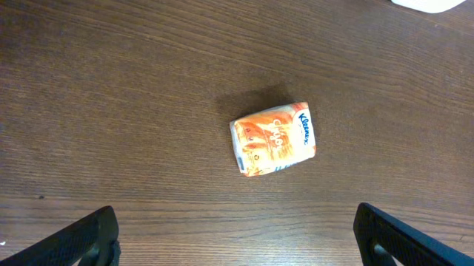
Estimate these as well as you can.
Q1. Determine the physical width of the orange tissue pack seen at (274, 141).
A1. The breadth of the orange tissue pack seen at (274, 141) is about 3.0 in.

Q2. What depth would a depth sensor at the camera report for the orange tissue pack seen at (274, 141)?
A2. Looking through the camera, the orange tissue pack seen at (274, 141) is about 8.5 in away.

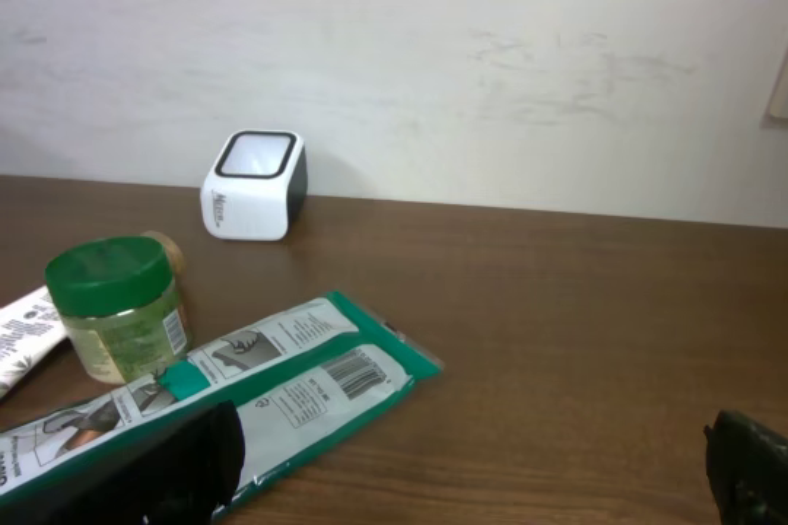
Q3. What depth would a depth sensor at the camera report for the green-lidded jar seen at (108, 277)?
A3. Looking through the camera, the green-lidded jar seen at (108, 277) is about 11.3 in away.

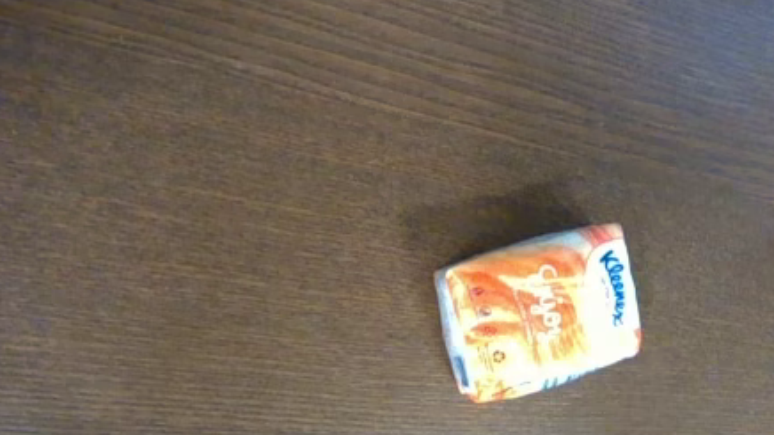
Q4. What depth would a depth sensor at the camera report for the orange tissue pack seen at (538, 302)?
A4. Looking through the camera, the orange tissue pack seen at (538, 302) is about 8.4 in away.

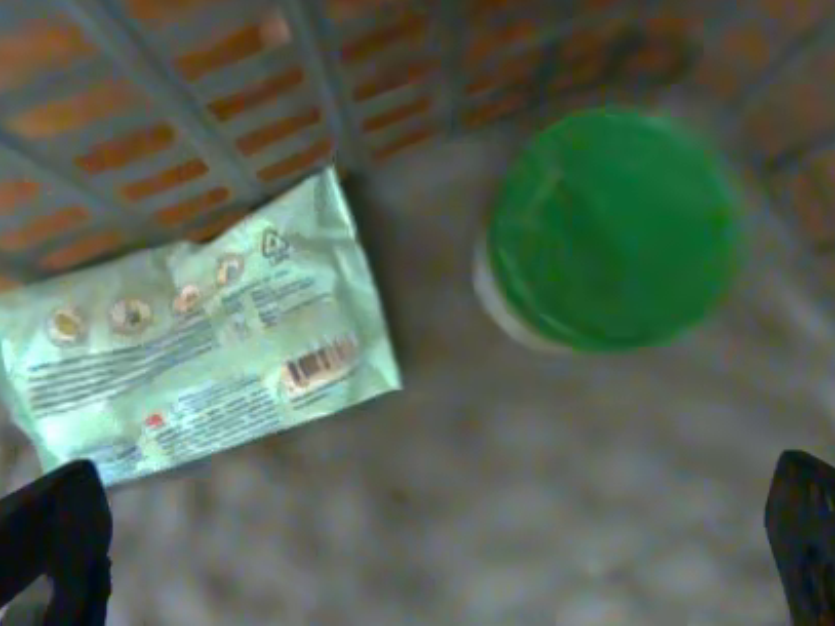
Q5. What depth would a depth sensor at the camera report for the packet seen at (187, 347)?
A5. Looking through the camera, the packet seen at (187, 347) is about 8.5 in away.

